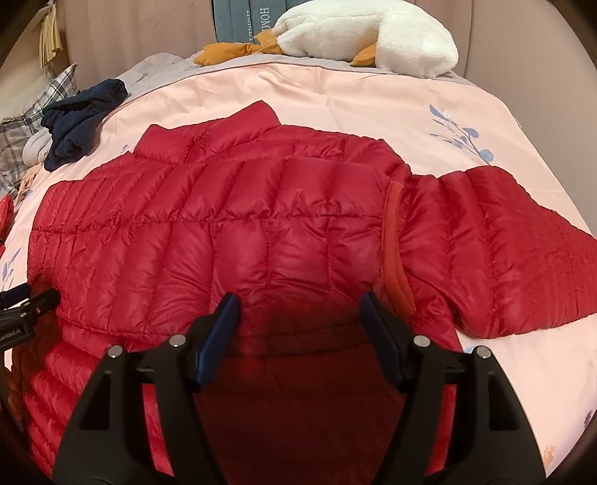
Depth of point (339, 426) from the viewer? about 7.7 cm
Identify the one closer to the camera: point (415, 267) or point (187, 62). point (415, 267)
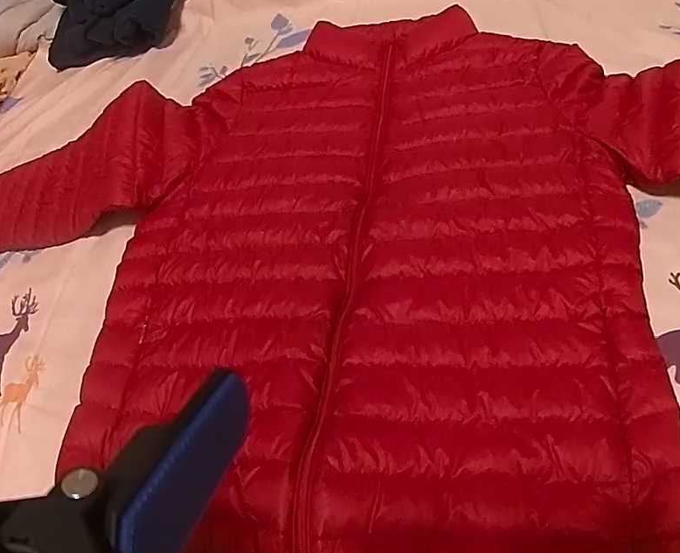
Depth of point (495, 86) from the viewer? about 46.5 cm
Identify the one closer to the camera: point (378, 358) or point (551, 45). point (378, 358)
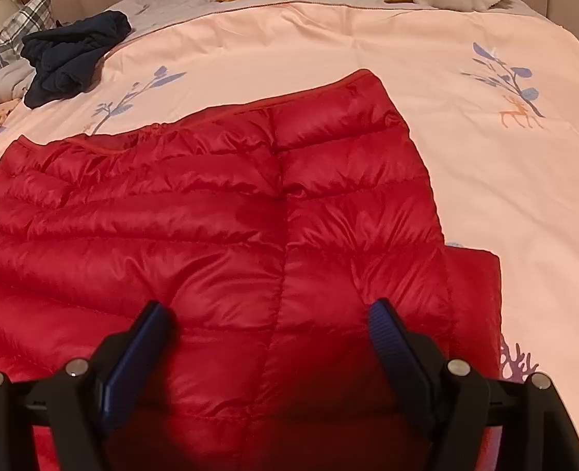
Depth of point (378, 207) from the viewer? about 14.3 cm
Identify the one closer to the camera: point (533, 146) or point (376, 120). point (376, 120)
